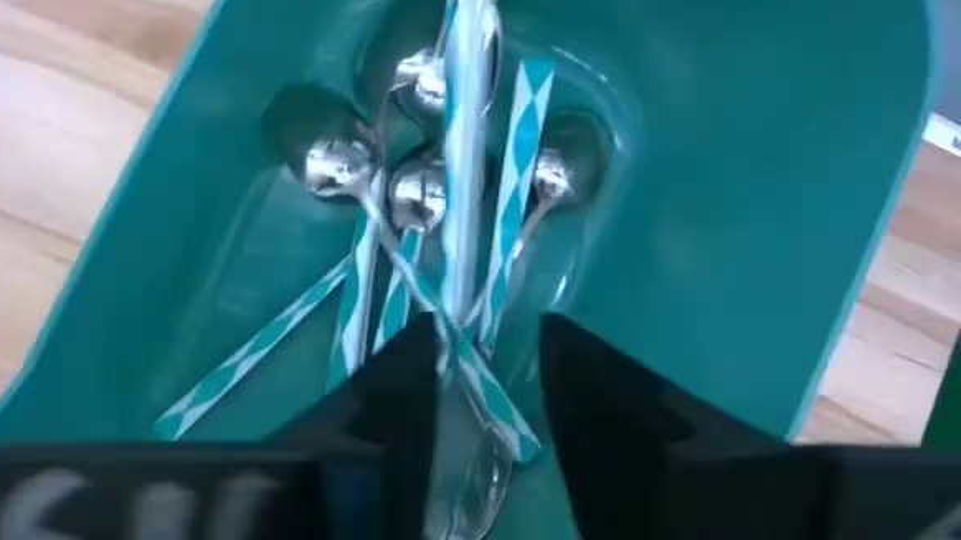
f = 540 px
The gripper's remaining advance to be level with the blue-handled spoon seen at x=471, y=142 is 4.8in.
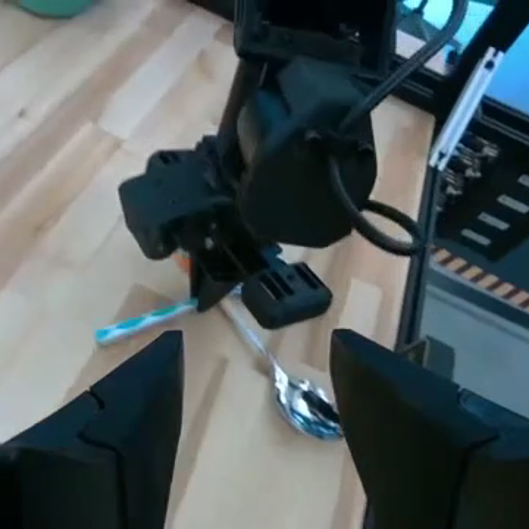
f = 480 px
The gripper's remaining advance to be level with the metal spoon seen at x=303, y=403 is 8.5in.
